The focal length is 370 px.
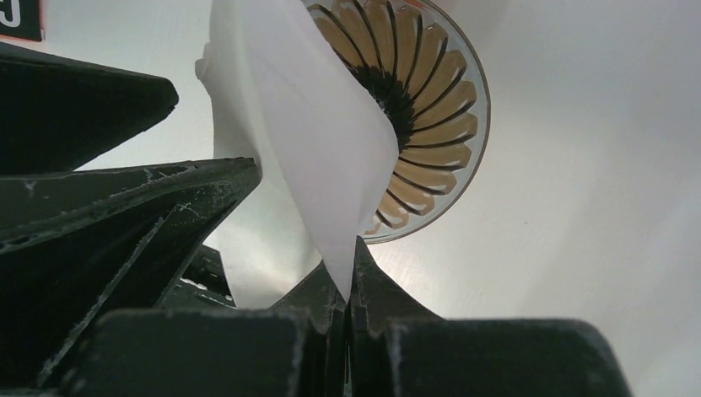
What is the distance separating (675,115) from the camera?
0.957 ft

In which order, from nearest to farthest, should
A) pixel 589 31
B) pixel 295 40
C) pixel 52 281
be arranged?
1. pixel 52 281
2. pixel 295 40
3. pixel 589 31

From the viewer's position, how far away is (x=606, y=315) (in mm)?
335

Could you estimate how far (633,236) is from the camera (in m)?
0.316

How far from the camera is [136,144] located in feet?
1.102

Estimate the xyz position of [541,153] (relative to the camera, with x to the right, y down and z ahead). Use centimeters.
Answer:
(16.2, -3.8, 30.7)

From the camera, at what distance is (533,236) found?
1.061 feet

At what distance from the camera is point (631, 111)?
0.293m

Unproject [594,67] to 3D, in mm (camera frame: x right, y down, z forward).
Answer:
(196, -106, 289)

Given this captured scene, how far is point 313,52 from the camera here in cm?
10.3

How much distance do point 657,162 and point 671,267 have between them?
99 millimetres

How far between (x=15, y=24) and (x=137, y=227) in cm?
33.7

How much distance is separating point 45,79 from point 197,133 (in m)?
0.225

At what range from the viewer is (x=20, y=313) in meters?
0.079

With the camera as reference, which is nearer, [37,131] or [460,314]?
[37,131]

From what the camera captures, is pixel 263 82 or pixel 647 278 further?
pixel 647 278

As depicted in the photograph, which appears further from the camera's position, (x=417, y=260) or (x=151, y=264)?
(x=417, y=260)

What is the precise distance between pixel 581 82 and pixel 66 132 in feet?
1.111

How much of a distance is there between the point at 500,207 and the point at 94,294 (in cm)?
30.4

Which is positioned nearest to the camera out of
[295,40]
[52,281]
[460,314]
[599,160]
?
[52,281]

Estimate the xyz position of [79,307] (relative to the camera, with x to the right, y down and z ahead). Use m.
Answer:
(-0.065, 0.026, 0.086)

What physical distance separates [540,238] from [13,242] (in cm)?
34.8

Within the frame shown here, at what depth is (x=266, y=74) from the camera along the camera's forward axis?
96 millimetres
